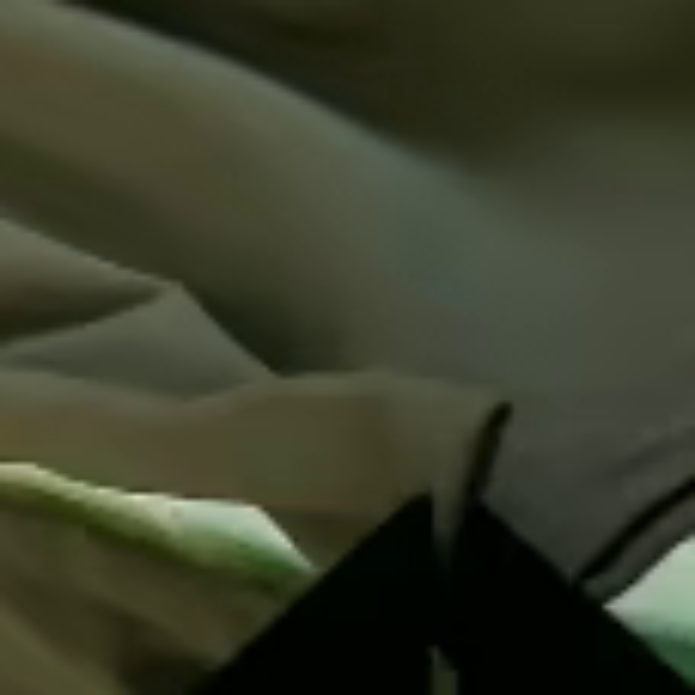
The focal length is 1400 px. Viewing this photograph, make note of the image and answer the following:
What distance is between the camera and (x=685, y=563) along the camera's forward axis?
0.322 m

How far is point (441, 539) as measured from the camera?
0.153 m

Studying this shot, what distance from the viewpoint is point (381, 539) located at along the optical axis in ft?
0.497

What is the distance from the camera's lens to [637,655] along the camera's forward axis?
0.394 ft

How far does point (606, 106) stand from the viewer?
253 millimetres
